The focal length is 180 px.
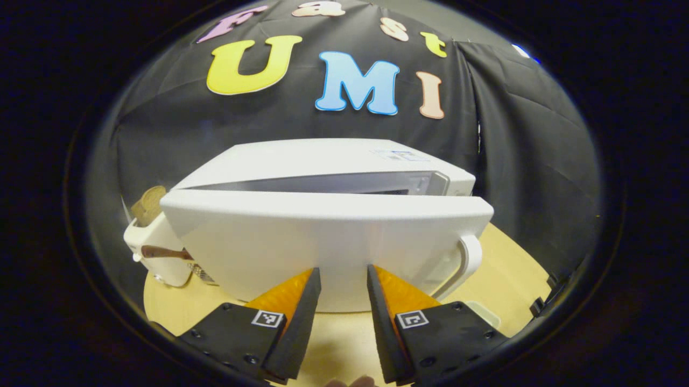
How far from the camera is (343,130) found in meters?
0.638

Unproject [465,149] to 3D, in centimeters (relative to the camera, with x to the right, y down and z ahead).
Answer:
(74.7, -34.2, 83.0)

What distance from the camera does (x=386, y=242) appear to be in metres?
0.125

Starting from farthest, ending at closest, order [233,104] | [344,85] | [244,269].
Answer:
[344,85] → [233,104] → [244,269]

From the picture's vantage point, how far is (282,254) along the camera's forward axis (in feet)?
0.422

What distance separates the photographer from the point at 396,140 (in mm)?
737

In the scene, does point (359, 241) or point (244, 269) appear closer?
point (359, 241)

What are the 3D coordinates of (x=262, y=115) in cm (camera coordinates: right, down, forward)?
(-28.9, -33.0, 49.4)

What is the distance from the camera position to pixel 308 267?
14.0 cm

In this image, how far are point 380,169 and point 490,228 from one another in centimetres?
63.5

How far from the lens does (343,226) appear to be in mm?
113

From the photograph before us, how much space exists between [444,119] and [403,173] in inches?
33.96

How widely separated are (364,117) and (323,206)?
0.654 meters

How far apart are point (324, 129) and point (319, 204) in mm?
587

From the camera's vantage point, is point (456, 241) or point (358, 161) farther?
point (358, 161)

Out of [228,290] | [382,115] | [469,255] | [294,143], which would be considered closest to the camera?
[469,255]

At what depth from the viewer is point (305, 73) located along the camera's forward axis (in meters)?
0.454

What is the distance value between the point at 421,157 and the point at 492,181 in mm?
860

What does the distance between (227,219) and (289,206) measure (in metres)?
0.052

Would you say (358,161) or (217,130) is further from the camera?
(217,130)

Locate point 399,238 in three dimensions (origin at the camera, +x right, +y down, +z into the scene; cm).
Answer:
(4.1, 3.6, 12.3)

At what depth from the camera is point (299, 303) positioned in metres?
0.084

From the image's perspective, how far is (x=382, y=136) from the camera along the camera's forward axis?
0.710 metres
